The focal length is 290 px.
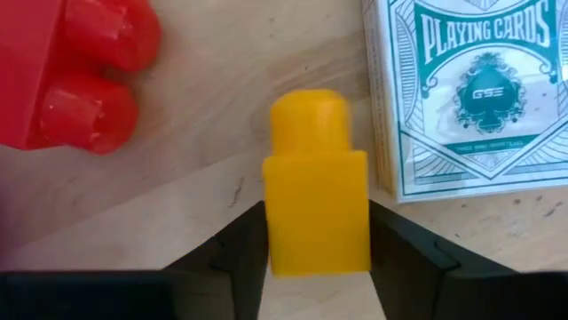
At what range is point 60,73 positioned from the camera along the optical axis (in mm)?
88

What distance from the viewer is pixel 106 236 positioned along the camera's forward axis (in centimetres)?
11.7

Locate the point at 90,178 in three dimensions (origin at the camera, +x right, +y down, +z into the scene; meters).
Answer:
(-0.079, 0.007, 0.115)

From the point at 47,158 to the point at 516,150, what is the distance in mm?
174

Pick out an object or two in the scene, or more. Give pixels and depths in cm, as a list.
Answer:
- red brick [72, 71]: 9.1 cm
- yellow brick [315, 190]: 8.8 cm
- card box [470, 89]: 9.1 cm

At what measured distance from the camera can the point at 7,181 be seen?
0.115 meters

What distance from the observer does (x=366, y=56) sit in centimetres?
10.8

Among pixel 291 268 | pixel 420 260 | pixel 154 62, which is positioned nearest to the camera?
pixel 420 260

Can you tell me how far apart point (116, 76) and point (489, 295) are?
12.9 cm

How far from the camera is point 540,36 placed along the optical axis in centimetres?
9.0

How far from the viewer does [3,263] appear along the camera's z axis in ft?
0.389

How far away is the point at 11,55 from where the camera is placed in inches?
3.17

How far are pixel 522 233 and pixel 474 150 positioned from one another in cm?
5.2

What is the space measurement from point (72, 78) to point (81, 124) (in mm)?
15

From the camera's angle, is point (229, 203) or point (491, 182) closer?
point (491, 182)

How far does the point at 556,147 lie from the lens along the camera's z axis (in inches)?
3.67

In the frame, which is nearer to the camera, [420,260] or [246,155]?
[420,260]

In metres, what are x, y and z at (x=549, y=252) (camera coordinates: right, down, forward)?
(0.108, 0.037, 0.116)
